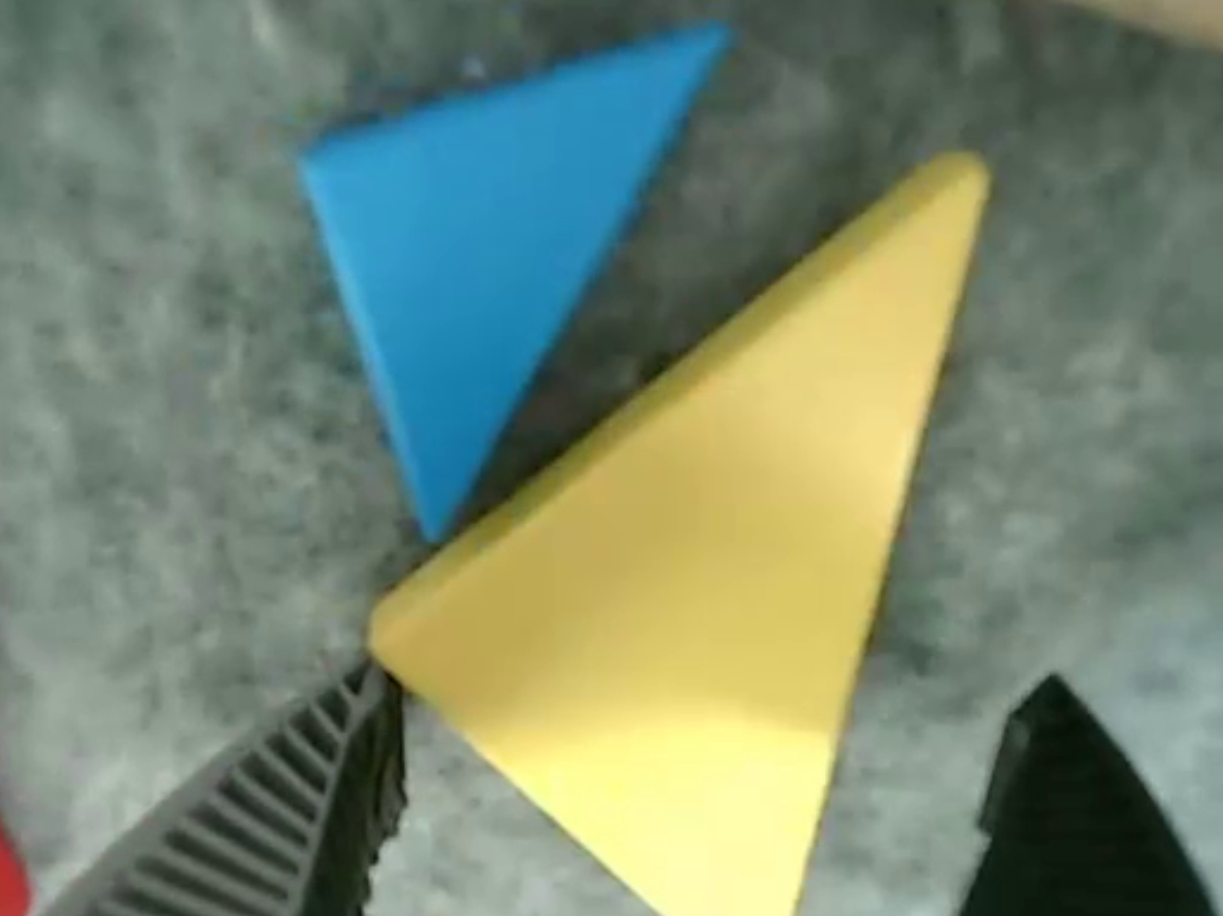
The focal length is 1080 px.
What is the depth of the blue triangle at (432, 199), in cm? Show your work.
Real span ≈ 2.3 cm
Endpoints: (327, 138), (584, 287)
Span in the image = √((584 - 327)² + (287 - 138)²) = 297 px
Depth = focal length × real span / span in the image = 1080 × 2.3 / 297 = 8.4 cm
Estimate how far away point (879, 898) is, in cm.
13.0
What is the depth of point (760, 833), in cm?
11.4
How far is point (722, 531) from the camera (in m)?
0.097
